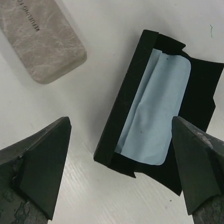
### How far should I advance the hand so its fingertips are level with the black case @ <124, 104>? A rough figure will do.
about 0.06 meters

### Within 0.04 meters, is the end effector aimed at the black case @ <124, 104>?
no

